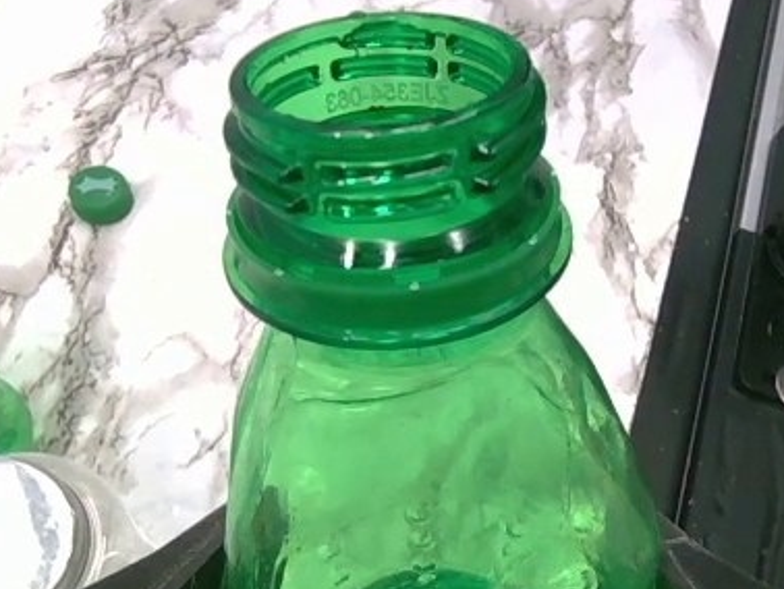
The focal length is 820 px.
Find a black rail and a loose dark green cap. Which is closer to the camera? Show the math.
Black rail: pixel (714, 212), depth ≈ 48.8 cm
Loose dark green cap: pixel (100, 195), depth ≈ 41.0 cm
Compare the depths: 41.0 < 48.8
Closer: loose dark green cap
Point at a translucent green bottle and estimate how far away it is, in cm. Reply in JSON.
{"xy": [430, 523], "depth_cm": 8.3}
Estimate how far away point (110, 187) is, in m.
0.411
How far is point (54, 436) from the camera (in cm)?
36.9
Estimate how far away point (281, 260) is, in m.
0.074
